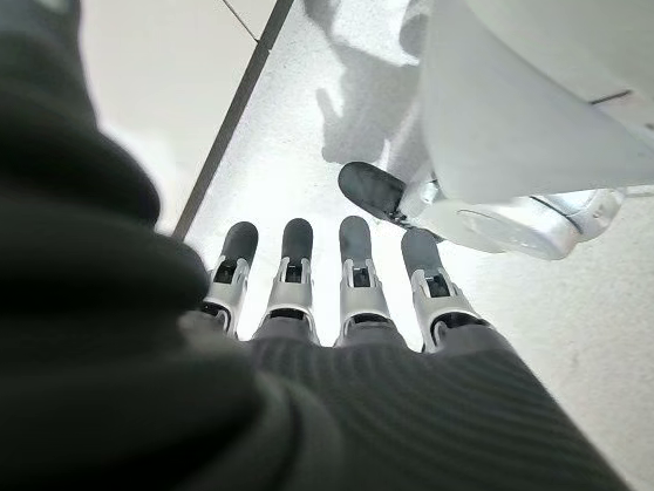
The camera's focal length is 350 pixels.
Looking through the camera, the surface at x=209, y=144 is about 455 mm away.
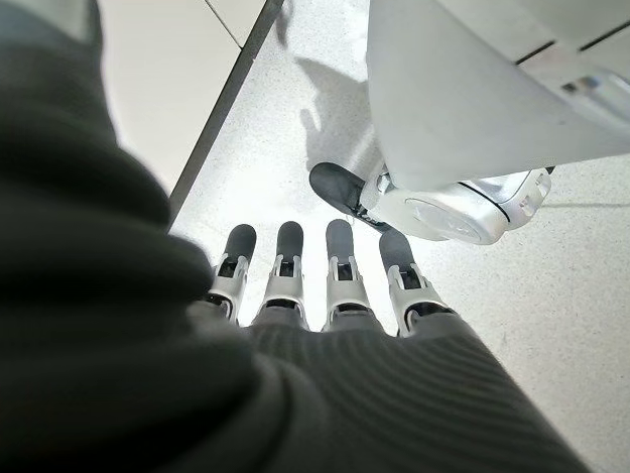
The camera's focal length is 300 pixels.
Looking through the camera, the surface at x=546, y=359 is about 485 mm away.
